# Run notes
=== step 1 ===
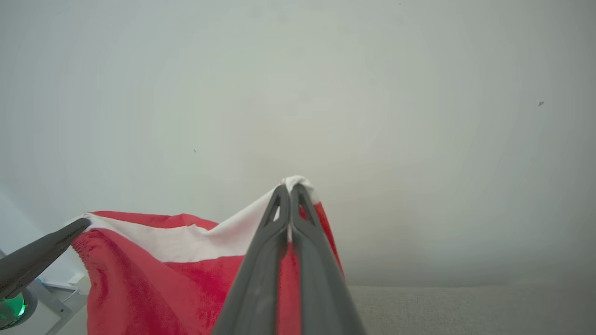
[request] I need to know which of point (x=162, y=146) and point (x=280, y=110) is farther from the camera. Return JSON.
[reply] {"estimate": "point (x=162, y=146)"}
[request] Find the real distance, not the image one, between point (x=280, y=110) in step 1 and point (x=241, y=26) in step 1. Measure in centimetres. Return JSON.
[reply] {"estimate_cm": 13.6}
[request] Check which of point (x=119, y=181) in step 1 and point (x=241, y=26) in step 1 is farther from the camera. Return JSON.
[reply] {"estimate": "point (x=119, y=181) in step 1"}
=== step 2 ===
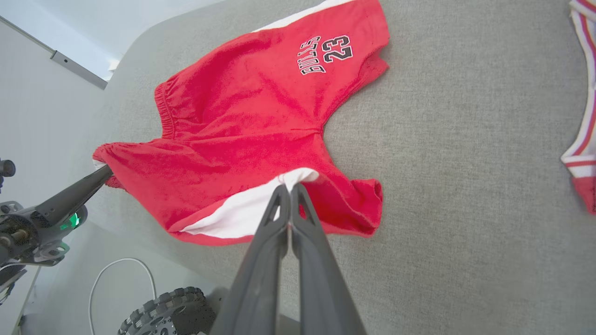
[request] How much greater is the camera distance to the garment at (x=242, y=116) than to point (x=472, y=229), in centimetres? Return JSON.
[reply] {"estimate_cm": 10.2}
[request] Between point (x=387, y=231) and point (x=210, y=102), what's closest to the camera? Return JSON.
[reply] {"estimate": "point (x=387, y=231)"}
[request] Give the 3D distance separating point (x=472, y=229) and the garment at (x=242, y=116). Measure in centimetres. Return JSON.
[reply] {"estimate_cm": 25.5}
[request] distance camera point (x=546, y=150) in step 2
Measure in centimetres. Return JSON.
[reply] {"estimate_cm": 16.2}
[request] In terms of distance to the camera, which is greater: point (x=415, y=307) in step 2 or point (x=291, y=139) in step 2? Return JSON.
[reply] {"estimate": "point (x=291, y=139) in step 2"}
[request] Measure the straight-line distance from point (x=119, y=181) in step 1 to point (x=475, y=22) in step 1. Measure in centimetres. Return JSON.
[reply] {"estimate_cm": 77.3}
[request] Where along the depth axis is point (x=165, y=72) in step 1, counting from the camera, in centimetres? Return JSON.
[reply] {"estimate_cm": 40.2}
